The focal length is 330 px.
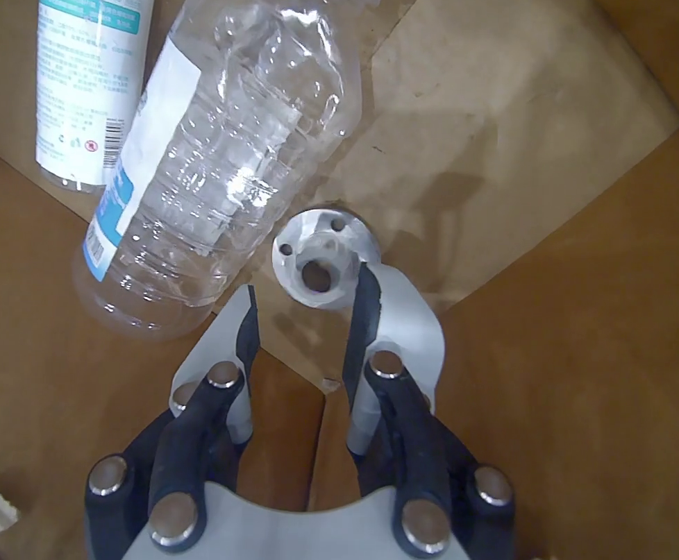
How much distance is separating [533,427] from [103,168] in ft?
0.62

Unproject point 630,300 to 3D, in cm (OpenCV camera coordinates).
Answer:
(9.0, 0.6, 10.7)

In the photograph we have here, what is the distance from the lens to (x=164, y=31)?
13.7 cm

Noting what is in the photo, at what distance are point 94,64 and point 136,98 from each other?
0.068ft

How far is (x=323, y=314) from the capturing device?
198mm

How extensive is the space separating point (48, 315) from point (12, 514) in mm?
82

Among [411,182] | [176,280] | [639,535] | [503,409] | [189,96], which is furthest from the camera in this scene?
[411,182]

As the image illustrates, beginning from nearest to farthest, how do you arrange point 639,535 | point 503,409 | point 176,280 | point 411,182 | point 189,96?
point 639,535
point 189,96
point 503,409
point 176,280
point 411,182

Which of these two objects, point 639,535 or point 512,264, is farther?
point 512,264

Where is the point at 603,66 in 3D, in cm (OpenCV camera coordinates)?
(9.9, -8.0, 12.9)

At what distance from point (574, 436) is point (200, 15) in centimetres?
15.8

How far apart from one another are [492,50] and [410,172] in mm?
54

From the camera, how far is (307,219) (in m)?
0.16

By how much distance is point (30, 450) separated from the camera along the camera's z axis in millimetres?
102

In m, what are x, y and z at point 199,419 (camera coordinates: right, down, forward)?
(-0.031, 0.031, 0.069)

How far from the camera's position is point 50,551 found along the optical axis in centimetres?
8.9

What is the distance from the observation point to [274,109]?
102 mm

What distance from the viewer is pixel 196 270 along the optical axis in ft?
0.45

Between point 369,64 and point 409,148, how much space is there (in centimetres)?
3.8

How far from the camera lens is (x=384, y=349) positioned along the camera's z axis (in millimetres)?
83

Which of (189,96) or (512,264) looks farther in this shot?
(512,264)

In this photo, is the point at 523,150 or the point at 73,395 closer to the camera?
the point at 73,395

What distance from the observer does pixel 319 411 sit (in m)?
0.21
